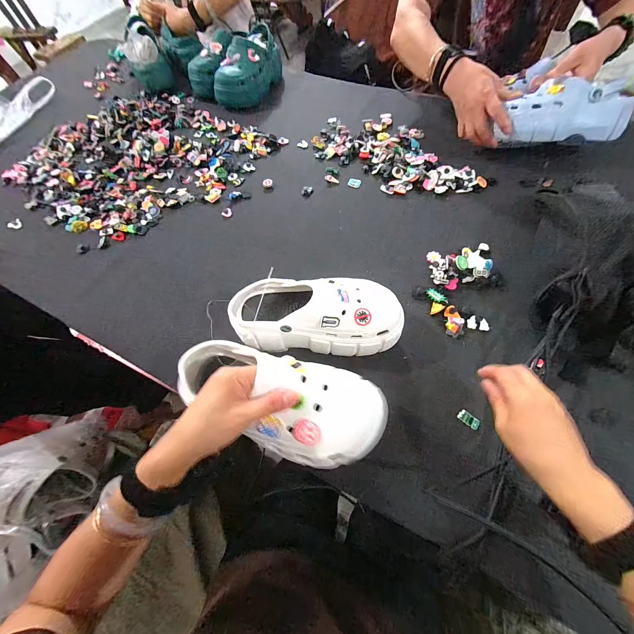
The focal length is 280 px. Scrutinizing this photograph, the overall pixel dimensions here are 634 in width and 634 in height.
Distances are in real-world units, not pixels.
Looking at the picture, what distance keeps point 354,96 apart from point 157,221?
0.635 metres

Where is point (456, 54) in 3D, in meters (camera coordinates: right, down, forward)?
(0.282, -0.531, 0.557)

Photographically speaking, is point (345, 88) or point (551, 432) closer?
point (551, 432)

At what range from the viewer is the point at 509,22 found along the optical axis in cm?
69.0

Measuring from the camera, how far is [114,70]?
94.4 cm

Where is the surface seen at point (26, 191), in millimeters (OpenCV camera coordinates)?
(-699, -303, 664)

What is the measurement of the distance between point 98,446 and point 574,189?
3.657 ft

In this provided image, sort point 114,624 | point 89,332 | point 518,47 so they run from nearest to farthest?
point 89,332 → point 114,624 → point 518,47

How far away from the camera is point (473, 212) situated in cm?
55.3

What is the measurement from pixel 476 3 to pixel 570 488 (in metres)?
1.038

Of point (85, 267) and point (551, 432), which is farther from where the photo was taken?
point (85, 267)

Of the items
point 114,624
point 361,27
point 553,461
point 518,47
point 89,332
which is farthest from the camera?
point 361,27

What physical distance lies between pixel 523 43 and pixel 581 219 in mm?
659

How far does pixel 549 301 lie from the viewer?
15.05 inches

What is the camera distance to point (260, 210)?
0.592 metres

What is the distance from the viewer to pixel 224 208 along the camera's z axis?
23.54 inches

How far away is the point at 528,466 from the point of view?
26.4 cm

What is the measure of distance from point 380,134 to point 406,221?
0.287 m

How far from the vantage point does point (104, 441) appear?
0.587 m

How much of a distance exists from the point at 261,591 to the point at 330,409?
0.300 meters

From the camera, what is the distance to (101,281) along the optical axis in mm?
518

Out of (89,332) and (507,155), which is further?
(507,155)

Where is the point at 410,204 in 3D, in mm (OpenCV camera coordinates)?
(194, -234, 571)
